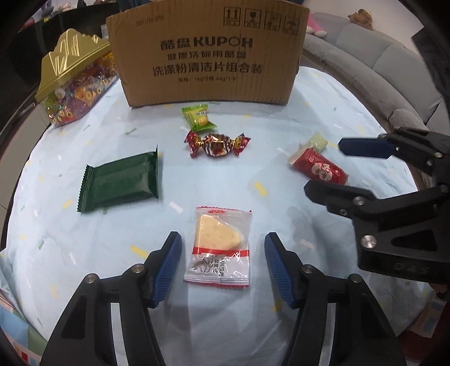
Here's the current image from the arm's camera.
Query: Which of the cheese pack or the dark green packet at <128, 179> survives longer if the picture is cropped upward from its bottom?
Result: the dark green packet
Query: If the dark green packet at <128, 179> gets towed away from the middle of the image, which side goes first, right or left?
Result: left
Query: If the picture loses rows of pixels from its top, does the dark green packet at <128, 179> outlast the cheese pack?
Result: no
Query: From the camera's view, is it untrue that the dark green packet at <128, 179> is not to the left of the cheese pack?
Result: yes
